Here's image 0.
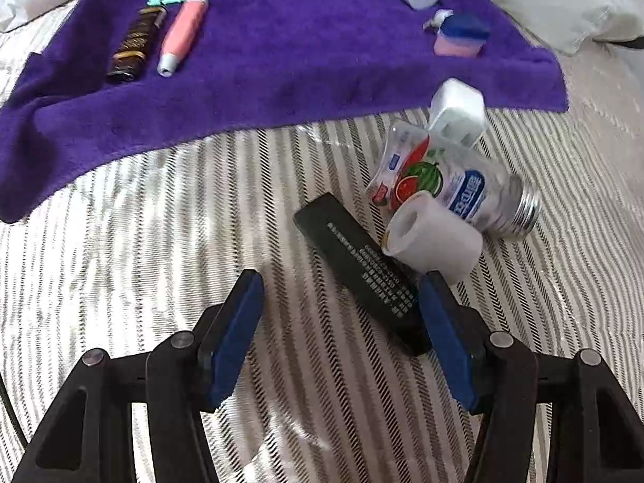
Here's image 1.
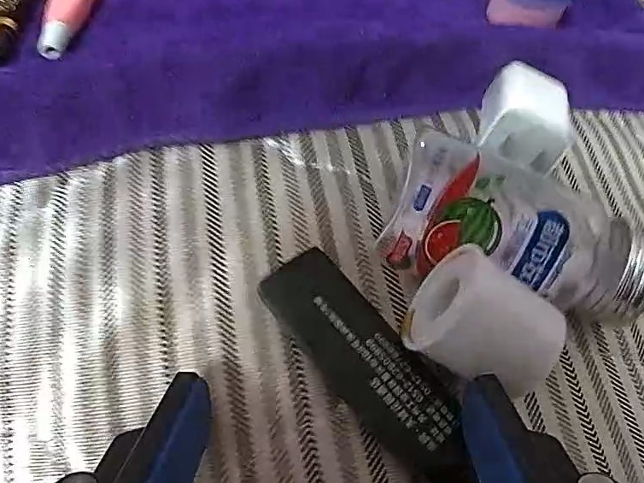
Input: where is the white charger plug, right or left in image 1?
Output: right
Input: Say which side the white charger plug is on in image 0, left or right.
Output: right
